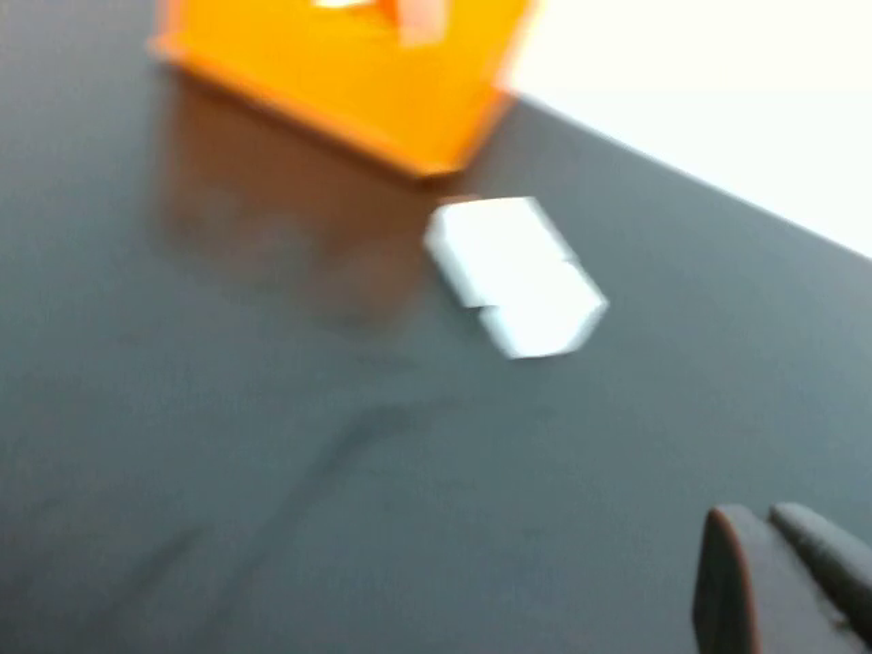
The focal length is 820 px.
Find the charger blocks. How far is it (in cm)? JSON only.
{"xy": [518, 279], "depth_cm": 40.6}
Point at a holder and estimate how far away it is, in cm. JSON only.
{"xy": [342, 70], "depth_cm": 47.0}
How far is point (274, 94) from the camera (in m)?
0.51
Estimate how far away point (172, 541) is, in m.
0.30
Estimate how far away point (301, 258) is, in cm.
42.4
